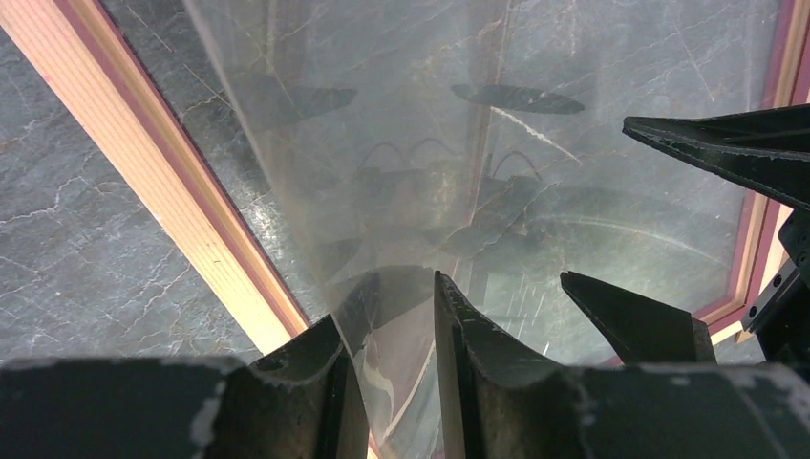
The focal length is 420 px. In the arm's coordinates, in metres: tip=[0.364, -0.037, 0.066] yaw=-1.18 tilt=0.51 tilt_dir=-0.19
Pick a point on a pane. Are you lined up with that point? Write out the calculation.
Pane: at (454, 174)
Where the gripper would land: (371, 219)
Offset right in the picture ≈ 0.042 m
Offset up in the picture ≈ 0.018 m
Picture right, in the arm's axes = (cos(yaw), sin(yaw)) = (cos(-1.18), sin(-1.18)) = (0.381, -0.925)
Picture up, in the arm's axes = (-sin(yaw), cos(yaw)) = (0.925, 0.381)
Move = offset right × picture right + offset up × picture up = 0.042 × (0.381, -0.925) + 0.018 × (0.925, 0.381) = (0.033, -0.032) m
Goal = tip + move = (0.364, -0.037) + (0.033, -0.032) = (0.397, -0.069) m
Length of the move = √(0.033² + (-0.032)²) = 0.046 m
Lined up (within 0.02 m)? 0.046 ≥ 0.02, so no
